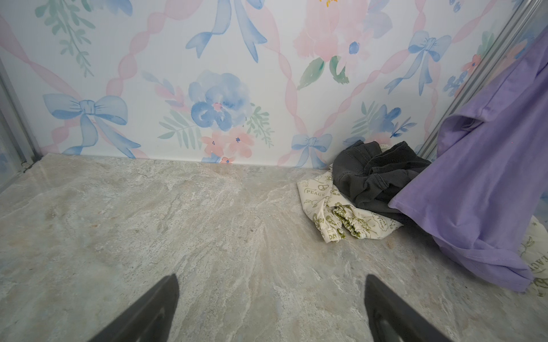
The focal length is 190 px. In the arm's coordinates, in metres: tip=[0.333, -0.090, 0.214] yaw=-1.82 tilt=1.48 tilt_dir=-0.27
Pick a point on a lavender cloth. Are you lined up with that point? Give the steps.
Lavender cloth: at (471, 200)
Going straight down, the gripper lands: below the image
Gap right in the image: about 0.370 m
Gap up in the image: about 0.202 m
Image right, in the arm's axes = (cos(yaw), sin(yaw)) = (cos(-1.82), sin(-1.82)) = (-0.247, -0.969)
Image up, in the arm's axes = (-sin(yaw), cos(yaw)) = (0.969, -0.247)
Move = gap right * image right + gap up * image up = 0.370 * (-0.247, -0.969) + 0.202 * (0.969, -0.247) = (0.104, -0.408) m
Goal = tip + move = (0.333, -0.090) + (0.104, -0.408) = (0.437, -0.498) m
Distance to move = sqrt(0.104^2 + (-0.408)^2) = 0.421 m
Lined up (within 0.02 m)? 0.421 >= 0.02, so no
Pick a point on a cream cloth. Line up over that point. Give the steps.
Cream cloth: at (332, 211)
Going straight down, the gripper lands: below the image
Gap right in the image: about 0.193 m
Gap up in the image: about 0.283 m
Image right, in the arm's axes = (cos(yaw), sin(yaw)) = (cos(-1.82), sin(-1.82)) = (-0.247, -0.969)
Image up, in the arm's axes = (-sin(yaw), cos(yaw)) = (0.969, -0.247)
Move = gap right * image right + gap up * image up = 0.193 * (-0.247, -0.969) + 0.283 * (0.969, -0.247) = (0.227, -0.257) m
Goal = tip + move = (0.333, -0.090) + (0.227, -0.257) = (0.560, -0.347) m
Distance to move = sqrt(0.227^2 + (-0.257)^2) = 0.343 m
Already lined up (within 0.02 m)? 0.343 >= 0.02, so no
